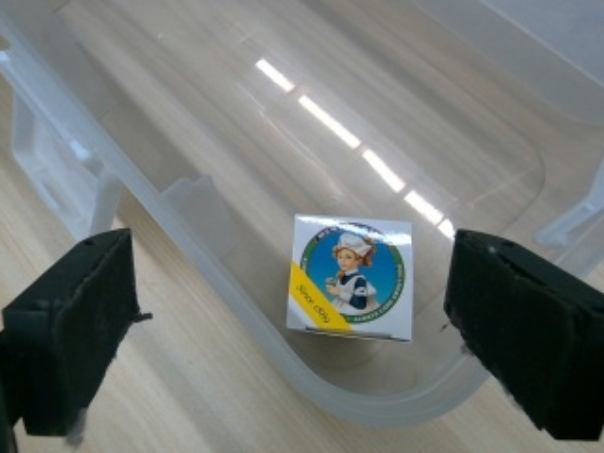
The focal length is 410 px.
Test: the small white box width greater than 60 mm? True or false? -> false
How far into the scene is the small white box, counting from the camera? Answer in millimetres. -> 149 mm
